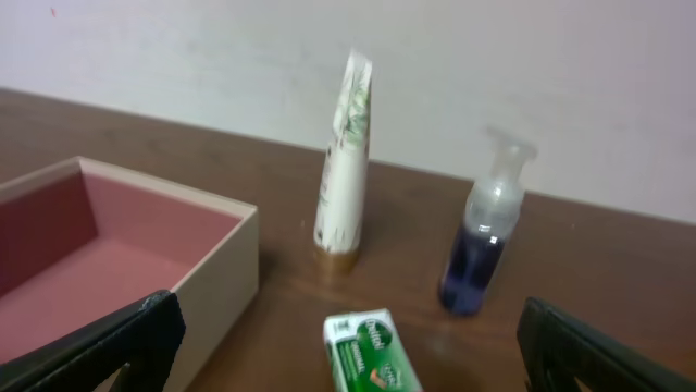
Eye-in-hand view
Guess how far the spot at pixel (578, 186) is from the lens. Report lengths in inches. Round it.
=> approx. 22 inches
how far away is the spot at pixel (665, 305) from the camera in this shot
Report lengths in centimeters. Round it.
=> approx. 38 centimeters
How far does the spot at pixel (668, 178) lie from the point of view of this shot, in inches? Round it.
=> approx. 21 inches
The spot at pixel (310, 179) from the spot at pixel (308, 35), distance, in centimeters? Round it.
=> approx. 22 centimeters
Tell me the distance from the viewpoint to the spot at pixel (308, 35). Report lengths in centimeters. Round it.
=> approx. 55 centimeters
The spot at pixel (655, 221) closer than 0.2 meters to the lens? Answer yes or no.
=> no
